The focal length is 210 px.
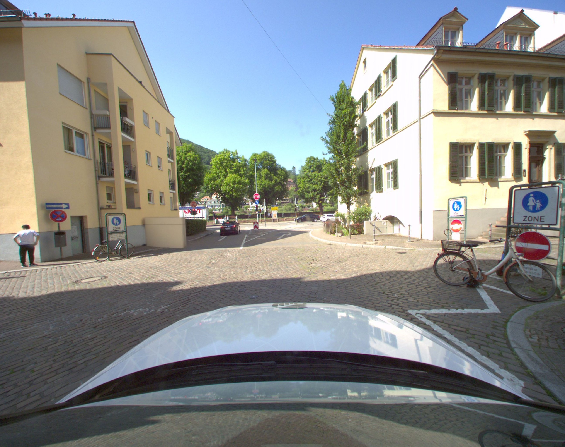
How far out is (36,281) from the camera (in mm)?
6078

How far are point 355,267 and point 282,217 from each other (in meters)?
40.6

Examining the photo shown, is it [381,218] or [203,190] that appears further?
[203,190]

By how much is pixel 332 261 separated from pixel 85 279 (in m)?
7.40

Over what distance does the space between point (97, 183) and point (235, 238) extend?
9.03 meters

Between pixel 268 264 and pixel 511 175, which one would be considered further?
pixel 511 175

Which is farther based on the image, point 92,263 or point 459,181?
point 459,181

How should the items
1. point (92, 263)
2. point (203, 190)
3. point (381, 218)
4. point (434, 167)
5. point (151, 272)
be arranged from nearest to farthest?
point (151, 272)
point (92, 263)
point (434, 167)
point (381, 218)
point (203, 190)

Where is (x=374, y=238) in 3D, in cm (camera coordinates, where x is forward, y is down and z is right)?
(1160, 90, 481)

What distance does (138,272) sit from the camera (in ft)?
21.4

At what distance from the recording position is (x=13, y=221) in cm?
910

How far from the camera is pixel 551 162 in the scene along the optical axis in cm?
1151

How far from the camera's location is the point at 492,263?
13.9 ft

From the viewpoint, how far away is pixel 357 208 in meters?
15.6

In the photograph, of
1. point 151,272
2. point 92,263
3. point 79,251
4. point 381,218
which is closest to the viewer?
point 151,272

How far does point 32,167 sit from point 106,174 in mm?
4253

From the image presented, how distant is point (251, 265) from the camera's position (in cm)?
696

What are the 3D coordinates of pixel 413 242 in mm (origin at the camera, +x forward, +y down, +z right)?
(10259, 956, 6149)

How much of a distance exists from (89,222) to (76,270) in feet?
19.1

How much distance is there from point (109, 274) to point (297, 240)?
9928mm

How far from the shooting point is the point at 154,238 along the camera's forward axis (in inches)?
598

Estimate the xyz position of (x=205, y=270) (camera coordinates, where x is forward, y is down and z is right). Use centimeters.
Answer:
(639, 144, -246)

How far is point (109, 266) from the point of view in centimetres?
800
